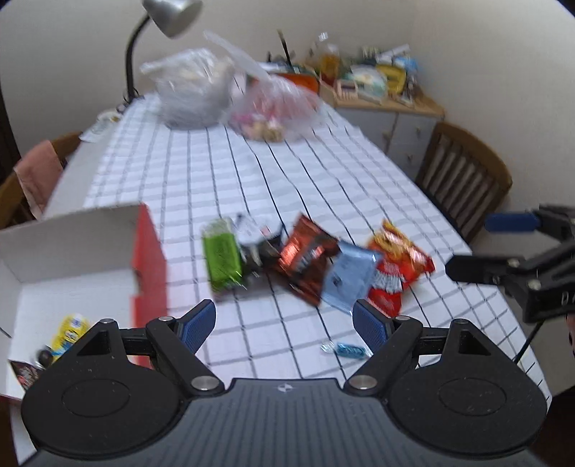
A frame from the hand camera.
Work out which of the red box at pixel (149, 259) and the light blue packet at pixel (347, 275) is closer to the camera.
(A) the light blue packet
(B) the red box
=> (B) the red box
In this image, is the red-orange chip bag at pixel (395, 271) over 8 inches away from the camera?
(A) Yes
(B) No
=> (A) Yes
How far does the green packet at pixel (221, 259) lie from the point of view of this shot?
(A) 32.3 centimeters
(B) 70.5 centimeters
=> (A) 32.3 centimeters
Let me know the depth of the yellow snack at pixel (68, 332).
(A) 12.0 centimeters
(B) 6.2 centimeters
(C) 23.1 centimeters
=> (C) 23.1 centimeters
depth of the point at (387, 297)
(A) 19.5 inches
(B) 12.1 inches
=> (B) 12.1 inches
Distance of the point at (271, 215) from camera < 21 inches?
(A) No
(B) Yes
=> (B) Yes
